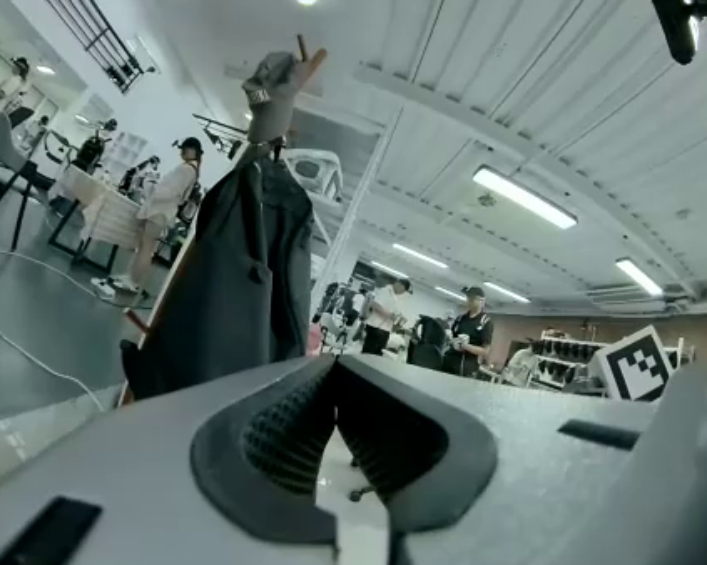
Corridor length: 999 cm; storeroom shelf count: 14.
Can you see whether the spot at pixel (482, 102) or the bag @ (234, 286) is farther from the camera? The spot at pixel (482, 102)
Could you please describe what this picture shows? The picture shows a tilted, wide-angle view past a gripper into a bright indoor workspace, with a dark garment and a cap hanging on a stand and several people standing in the background.
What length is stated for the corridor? 999 cm
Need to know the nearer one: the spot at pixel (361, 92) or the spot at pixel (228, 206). The spot at pixel (228, 206)
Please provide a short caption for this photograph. Gripper view of a busy workshop
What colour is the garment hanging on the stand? The hanging garment is black or dark grey.
